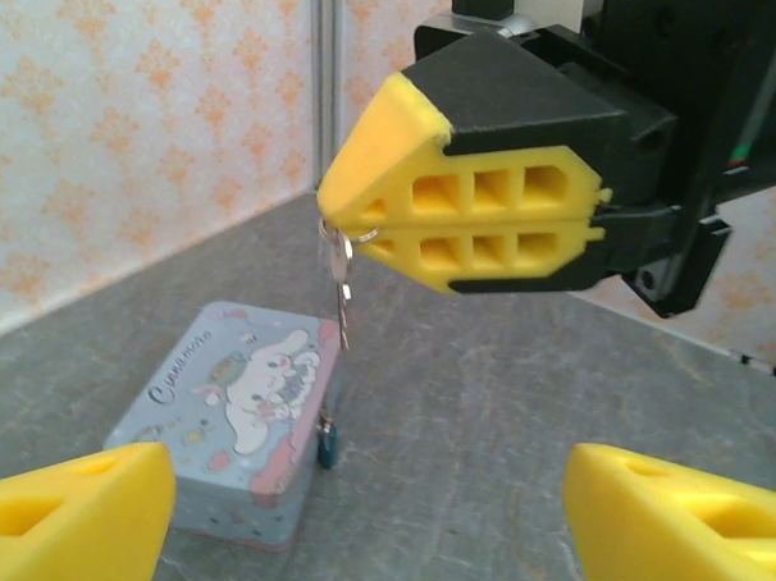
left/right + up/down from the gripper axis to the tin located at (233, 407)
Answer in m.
left 0.095 meters, down 0.166 meters

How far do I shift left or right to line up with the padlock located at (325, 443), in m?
left 0.032 meters

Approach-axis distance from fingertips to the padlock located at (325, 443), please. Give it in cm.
22.8 centimeters

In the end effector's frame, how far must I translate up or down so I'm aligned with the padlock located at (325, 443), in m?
down 0.213 meters

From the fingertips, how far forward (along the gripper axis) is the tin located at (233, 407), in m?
0.212 meters

